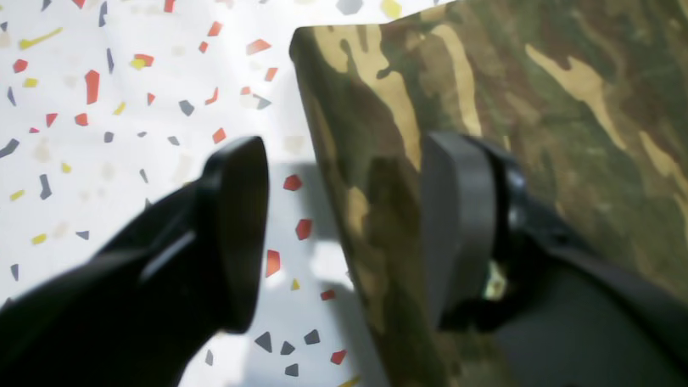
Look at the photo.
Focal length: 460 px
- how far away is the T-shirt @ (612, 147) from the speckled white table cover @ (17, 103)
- Just about 31.2cm.
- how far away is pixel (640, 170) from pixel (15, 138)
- Just about 32.0cm.
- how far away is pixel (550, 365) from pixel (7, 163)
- Just about 29.8cm.
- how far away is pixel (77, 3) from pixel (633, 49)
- Just about 29.4cm.
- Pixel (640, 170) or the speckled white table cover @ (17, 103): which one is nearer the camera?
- Pretty sure it's pixel (640, 170).
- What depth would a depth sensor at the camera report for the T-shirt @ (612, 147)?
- It's roughly 18.9cm from the lens.
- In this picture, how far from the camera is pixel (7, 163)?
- That's 26.5cm.
